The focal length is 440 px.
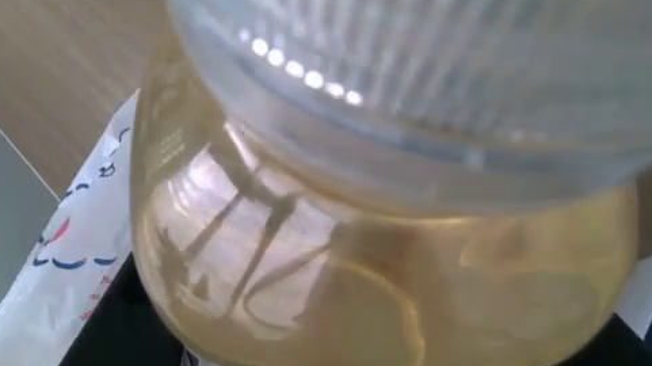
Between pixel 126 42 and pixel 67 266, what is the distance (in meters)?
0.30

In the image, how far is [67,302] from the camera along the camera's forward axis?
0.450 ft

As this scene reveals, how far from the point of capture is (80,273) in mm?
140

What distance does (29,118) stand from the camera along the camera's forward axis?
34.0 centimetres

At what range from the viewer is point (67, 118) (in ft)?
1.11

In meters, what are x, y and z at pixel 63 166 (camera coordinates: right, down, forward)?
(-0.199, -0.013, 0.315)

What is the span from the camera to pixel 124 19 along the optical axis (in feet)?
1.31

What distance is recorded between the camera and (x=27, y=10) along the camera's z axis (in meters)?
0.41

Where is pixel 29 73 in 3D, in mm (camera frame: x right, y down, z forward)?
(-263, -97, 366)

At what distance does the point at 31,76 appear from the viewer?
1.195ft

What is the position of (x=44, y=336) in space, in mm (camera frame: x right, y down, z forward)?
(-94, 51, 136)

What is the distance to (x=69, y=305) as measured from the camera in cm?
13.7

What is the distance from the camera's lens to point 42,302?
0.14 meters
